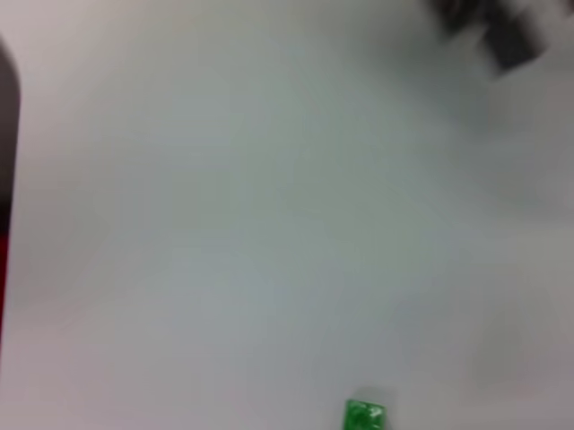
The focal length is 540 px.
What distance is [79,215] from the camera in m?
0.25

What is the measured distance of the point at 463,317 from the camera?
248mm

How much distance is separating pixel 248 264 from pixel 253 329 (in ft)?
0.10

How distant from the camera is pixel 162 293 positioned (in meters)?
0.24

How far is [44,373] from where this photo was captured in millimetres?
237

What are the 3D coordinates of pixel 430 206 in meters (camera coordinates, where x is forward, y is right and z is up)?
(0.260, 0.066, 0.005)

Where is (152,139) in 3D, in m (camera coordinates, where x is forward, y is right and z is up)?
(0.264, -0.068, 0.038)

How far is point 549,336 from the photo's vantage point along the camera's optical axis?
0.25 metres

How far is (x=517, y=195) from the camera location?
26.4 cm

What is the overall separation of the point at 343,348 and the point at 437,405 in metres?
0.05

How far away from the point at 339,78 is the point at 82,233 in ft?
0.48

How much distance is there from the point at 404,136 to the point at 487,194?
4.9 centimetres

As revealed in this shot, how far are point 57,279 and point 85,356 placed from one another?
3.7 cm

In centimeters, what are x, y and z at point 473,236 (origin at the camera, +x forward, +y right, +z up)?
(25.7, 8.5, -0.9)

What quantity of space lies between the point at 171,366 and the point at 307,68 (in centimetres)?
15.9

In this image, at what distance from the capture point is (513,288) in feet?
0.83

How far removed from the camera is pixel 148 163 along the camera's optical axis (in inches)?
10.24

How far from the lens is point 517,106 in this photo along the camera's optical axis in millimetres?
277
